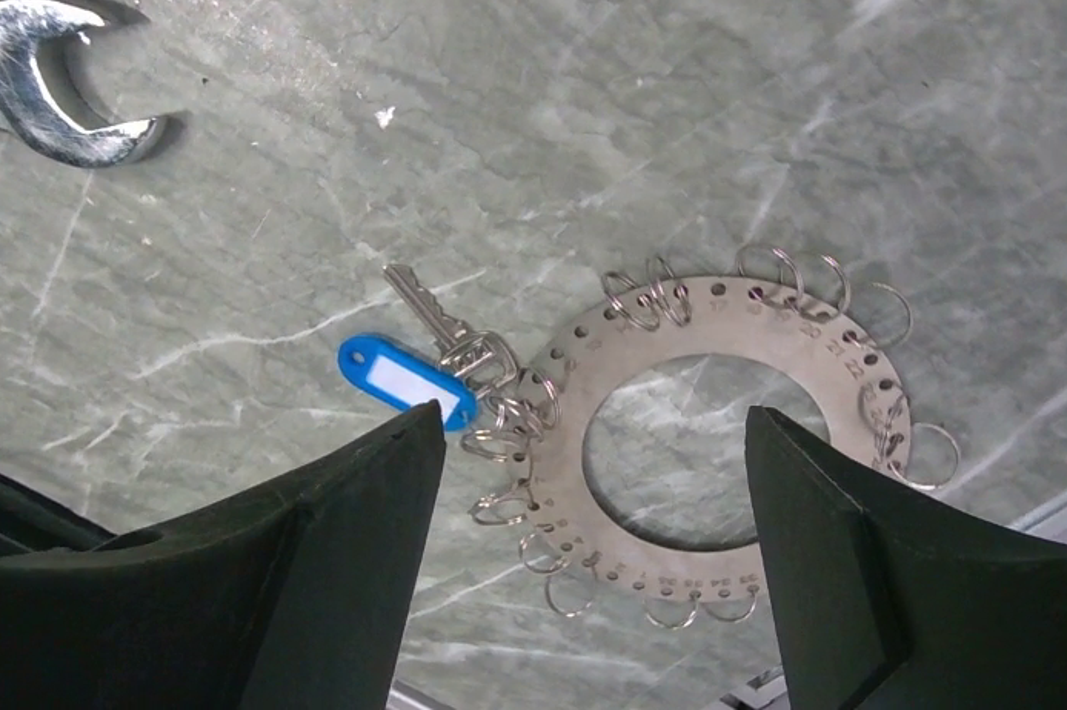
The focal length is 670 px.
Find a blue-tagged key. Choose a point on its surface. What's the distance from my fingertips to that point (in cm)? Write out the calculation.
Where the fingertips would meet: pixel (593, 422), depth: about 14.9 cm
Blue-tagged key: pixel (383, 371), depth: about 22.0 cm
Forward = object depth - fingertip depth = 22.0 - 14.9 = 7.1 cm
Right of the fingertips: about -7.2 cm
Down from the fingertips: about -0.8 cm
Total distance = sqrt(forward^2 + right^2 + down^2) = sqrt(7.1^2 + (-7.2)^2 + (-0.8)^2) = 10.1 cm
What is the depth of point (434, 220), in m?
0.198
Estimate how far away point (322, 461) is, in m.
0.113
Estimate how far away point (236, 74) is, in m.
0.179
